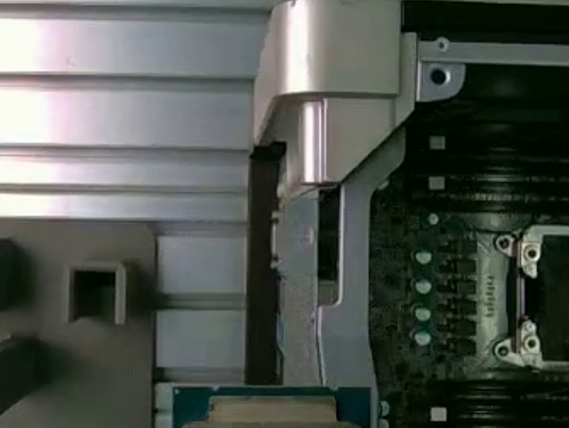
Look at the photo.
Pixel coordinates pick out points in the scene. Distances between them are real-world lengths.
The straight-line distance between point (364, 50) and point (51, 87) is 221 millimeters.
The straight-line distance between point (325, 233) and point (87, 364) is 193 millimeters.
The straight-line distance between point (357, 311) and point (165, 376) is 182 millimeters.
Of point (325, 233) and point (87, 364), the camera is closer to point (325, 233).
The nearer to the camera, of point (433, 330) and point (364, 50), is point (364, 50).
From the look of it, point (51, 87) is 362 millimeters from the camera.
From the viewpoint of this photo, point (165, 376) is 365 millimeters away.
